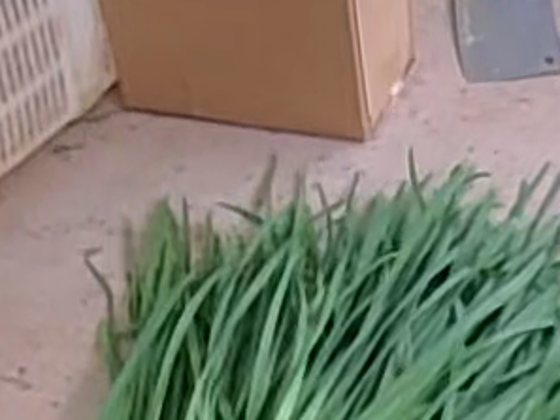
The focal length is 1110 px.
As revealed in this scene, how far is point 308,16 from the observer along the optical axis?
0.80 meters

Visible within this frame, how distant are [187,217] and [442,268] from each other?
221mm

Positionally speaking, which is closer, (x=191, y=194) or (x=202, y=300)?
(x=202, y=300)

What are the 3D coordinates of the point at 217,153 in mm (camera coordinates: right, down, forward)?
(-48, -44, 871)

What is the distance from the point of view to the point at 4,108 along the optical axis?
2.761 feet

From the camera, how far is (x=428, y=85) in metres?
0.90

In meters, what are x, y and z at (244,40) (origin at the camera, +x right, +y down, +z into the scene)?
(-0.027, -0.129, 0.843)

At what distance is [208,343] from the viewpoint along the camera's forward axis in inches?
25.48

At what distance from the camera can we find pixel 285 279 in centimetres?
69.6

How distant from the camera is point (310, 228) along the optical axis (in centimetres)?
75.6

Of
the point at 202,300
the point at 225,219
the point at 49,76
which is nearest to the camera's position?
the point at 202,300

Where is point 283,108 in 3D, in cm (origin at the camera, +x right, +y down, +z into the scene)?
(0.3, -7.9, 86.1)

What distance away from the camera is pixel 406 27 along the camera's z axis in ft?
2.96

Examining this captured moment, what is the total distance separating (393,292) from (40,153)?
38.8cm

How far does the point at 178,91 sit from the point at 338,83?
14.6 centimetres

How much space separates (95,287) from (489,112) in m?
0.33

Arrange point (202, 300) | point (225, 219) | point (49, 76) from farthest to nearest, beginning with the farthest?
point (49, 76)
point (225, 219)
point (202, 300)

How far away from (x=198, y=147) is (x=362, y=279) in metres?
0.26

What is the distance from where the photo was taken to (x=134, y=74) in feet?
3.01

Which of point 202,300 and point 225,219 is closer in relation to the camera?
point 202,300

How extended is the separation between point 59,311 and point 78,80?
242mm

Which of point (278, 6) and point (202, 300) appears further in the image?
point (278, 6)

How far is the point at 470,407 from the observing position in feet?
1.83
